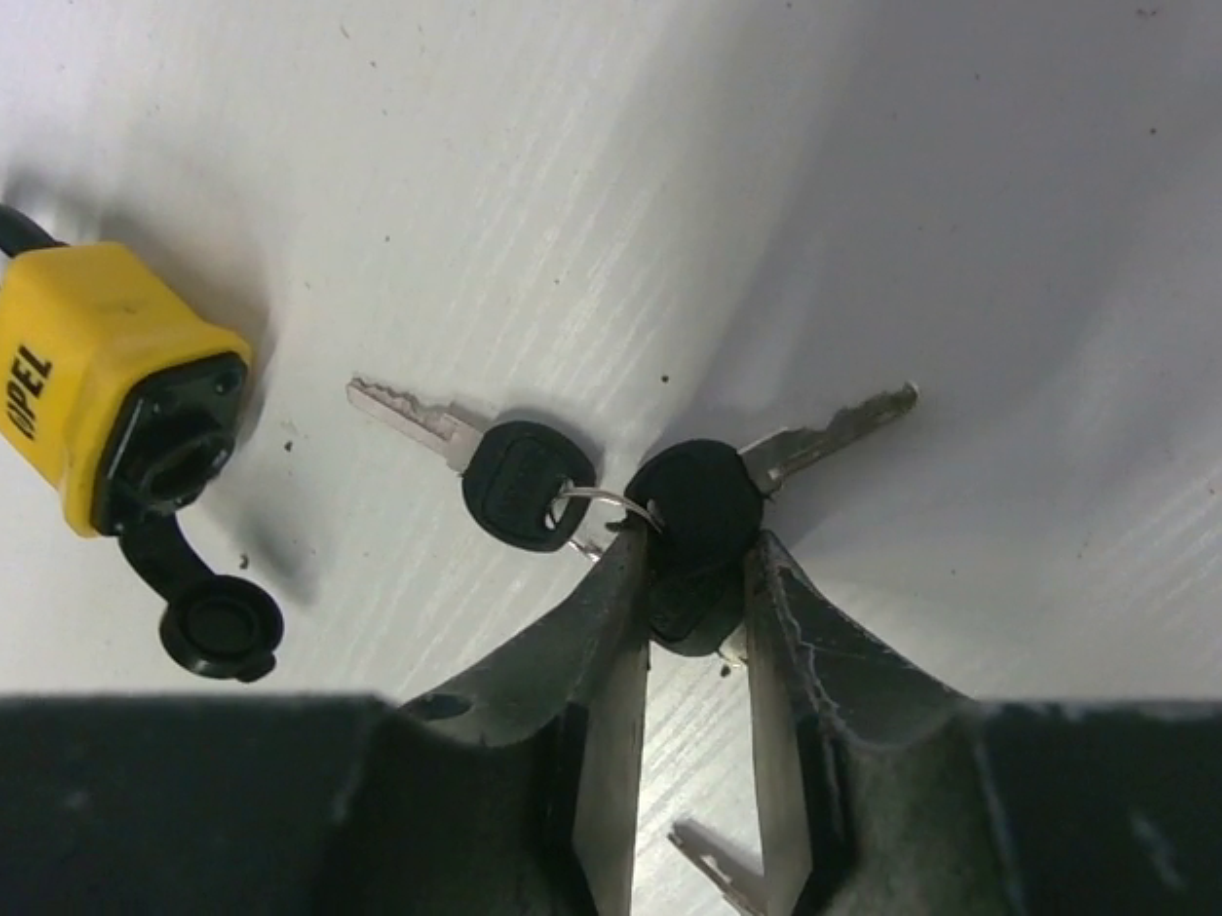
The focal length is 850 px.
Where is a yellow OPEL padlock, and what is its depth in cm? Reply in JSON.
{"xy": [115, 375], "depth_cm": 14.3}
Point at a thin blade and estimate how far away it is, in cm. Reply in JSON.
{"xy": [792, 449], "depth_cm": 14.3}
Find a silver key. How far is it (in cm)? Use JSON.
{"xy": [718, 866], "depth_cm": 18.2}
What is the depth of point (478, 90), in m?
0.138
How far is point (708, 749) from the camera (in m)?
0.172
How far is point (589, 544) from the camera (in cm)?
16.2
